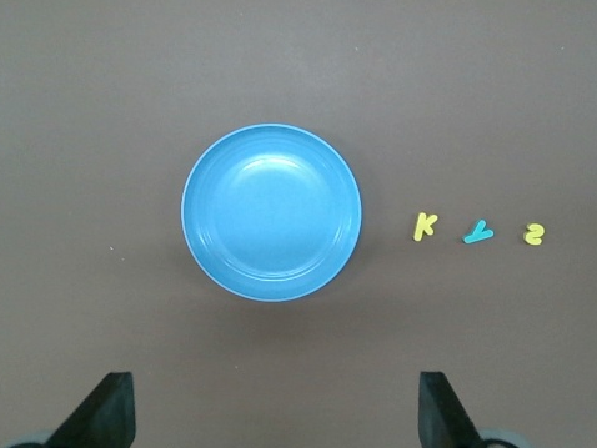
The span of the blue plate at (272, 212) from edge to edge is 19.7 cm.
